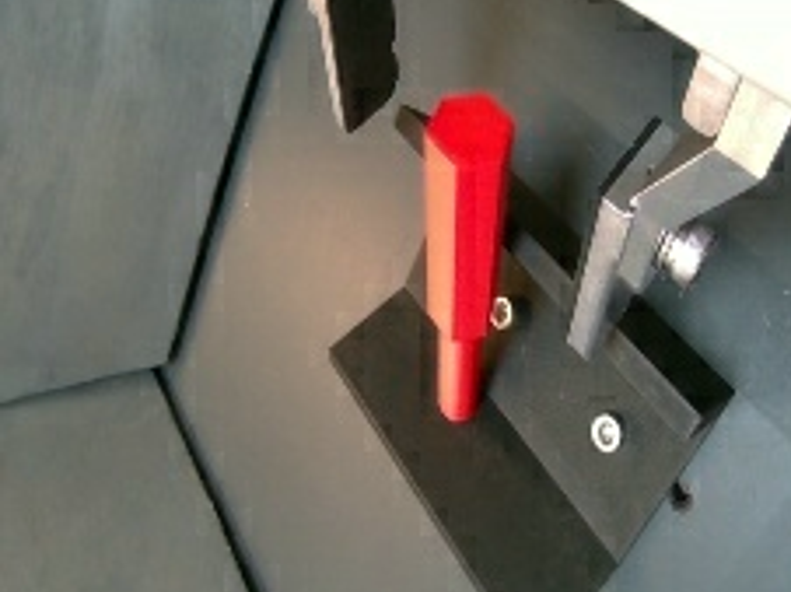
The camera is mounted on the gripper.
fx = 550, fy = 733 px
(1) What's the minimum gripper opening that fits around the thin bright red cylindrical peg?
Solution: 0.8 inches
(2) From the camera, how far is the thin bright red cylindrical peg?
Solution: 5.2 inches
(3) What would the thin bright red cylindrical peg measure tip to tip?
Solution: 3.8 inches
